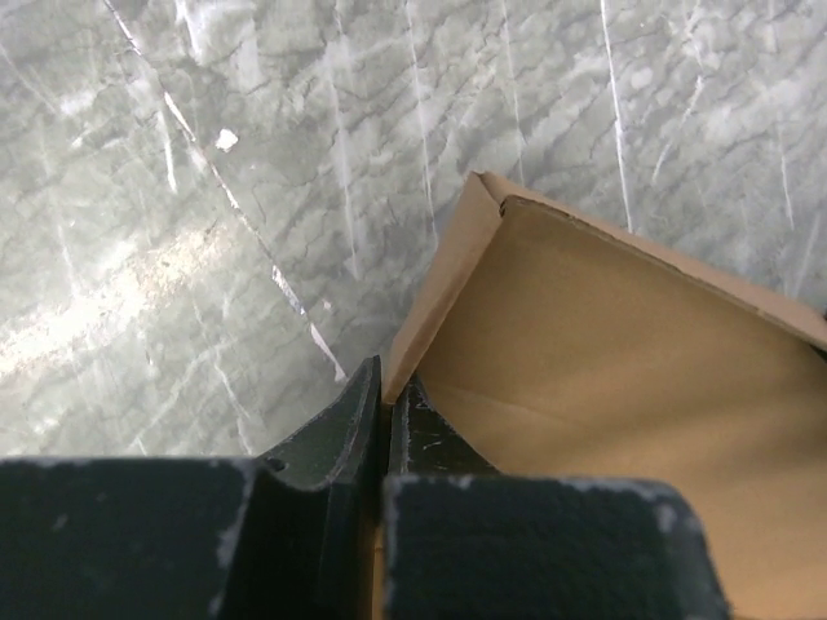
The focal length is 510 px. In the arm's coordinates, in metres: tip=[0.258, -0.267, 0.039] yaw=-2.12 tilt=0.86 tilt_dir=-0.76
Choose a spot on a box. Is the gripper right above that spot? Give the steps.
Box: pixel (582, 349)
Where the gripper would land: (376, 360)
Gap right in the picture ≈ 0.086 m
Gap up in the picture ≈ 0.001 m
Picture right, in the arm's axes = (cos(yaw), sin(yaw)) = (cos(-2.12), sin(-2.12)) = (-0.522, -0.853)
Picture up, in the arm's axes = (-sin(yaw), cos(yaw)) = (0.853, -0.522)
Move = gap right · picture right + gap up · picture up = 0.086 · (-0.522, -0.853) + 0.001 · (0.853, -0.522) = (-0.044, -0.074) m
Target = tip + move = (0.258, -0.267) + (-0.044, -0.074) = (0.214, -0.341) m
Distance to move = √((-0.044)² + (-0.074)²) = 0.086 m
Lined up (within 0.02 m)? 0.086 ≥ 0.02, so no
